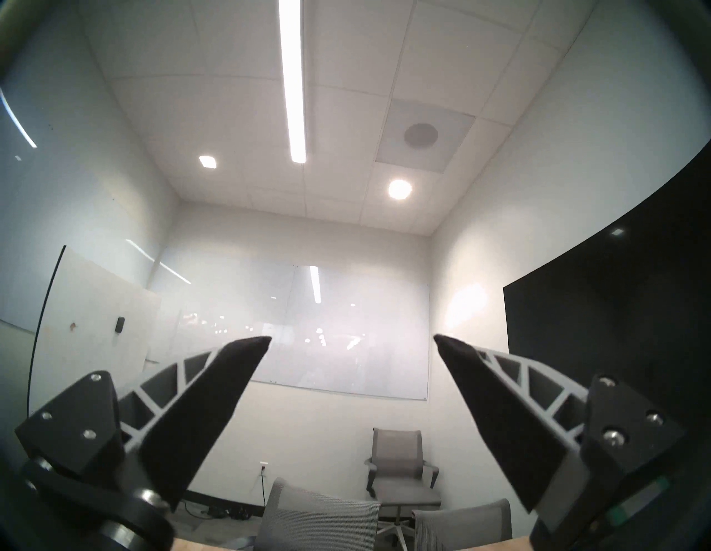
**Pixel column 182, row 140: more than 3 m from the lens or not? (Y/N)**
N.

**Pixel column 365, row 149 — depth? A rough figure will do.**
2.1 m.

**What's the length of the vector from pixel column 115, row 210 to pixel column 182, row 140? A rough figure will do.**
0.9 m.

